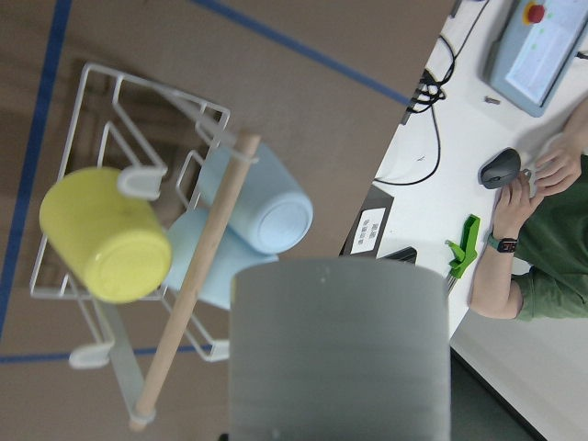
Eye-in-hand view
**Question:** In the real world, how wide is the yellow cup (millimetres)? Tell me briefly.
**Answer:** Just about 64 millimeters.

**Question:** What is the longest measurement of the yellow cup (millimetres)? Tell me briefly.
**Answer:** Around 103 millimeters, longest side.

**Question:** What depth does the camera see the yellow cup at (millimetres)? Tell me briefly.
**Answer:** 260 millimeters, roughly.

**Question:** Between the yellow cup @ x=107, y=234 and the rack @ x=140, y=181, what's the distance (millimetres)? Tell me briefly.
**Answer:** My estimate is 41 millimeters.

